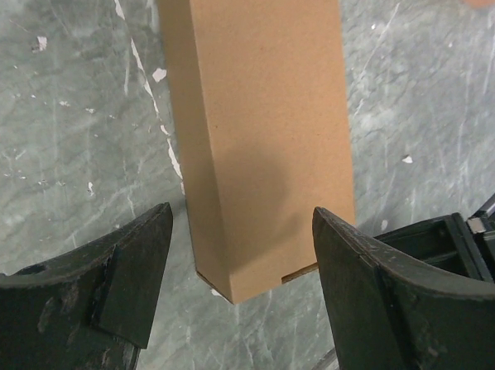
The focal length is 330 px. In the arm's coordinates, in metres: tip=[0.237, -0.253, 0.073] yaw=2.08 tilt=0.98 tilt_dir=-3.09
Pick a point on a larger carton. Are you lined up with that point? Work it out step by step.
Larger carton: at (252, 40)
Where the gripper would land if it went straight down: (236, 212)
Offset right in the image: about 0.006 m
Offset up in the image: about 0.083 m
Image right, in the arm's axes = (cos(yaw), sin(yaw)) = (cos(2.08), sin(2.08)) = (-0.487, 0.873)
Image up, in the arm's axes = (-sin(yaw), cos(yaw)) = (-0.873, -0.487)
Move = offset right * image right + offset up * image up = 0.006 * (-0.487, 0.873) + 0.083 * (-0.873, -0.487) = (-0.075, -0.035) m
Target = tip + move = (0.237, -0.253) + (-0.075, -0.035) = (0.162, -0.288) m
Distance to move = sqrt((-0.075)^2 + (-0.035)^2) = 0.083 m
Lined up (within 0.02 m)? 0.083 >= 0.02, so no
